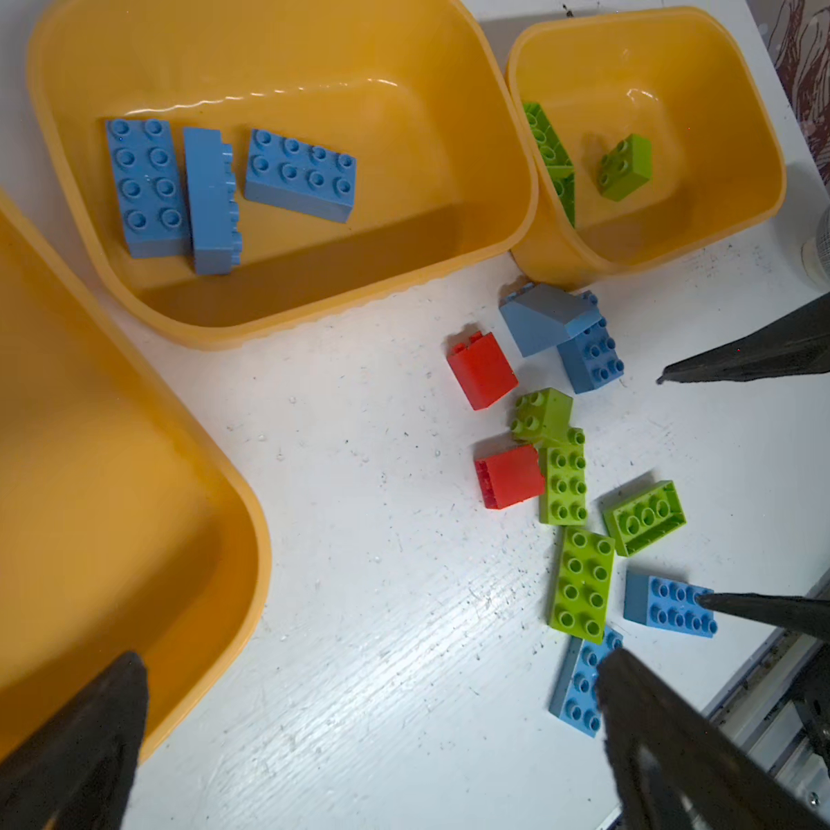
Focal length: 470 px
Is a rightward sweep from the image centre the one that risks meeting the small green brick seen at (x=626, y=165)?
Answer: yes
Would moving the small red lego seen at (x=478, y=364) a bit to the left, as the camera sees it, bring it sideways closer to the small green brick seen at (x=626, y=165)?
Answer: no
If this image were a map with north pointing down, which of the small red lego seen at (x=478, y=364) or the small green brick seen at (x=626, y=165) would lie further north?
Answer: the small red lego
